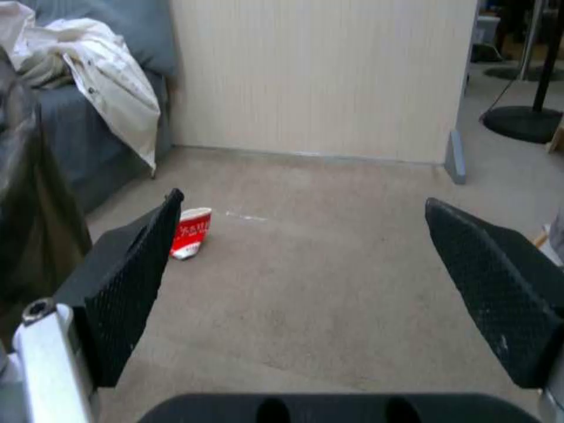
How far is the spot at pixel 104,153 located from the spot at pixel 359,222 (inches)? 32.3 inches
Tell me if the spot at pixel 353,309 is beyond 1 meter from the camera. no
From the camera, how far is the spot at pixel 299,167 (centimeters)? 114.3 centimeters
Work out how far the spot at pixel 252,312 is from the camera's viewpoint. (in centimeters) 61.0 centimeters
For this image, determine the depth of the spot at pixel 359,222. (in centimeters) 84.7 centimeters
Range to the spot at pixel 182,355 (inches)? 21.3 inches
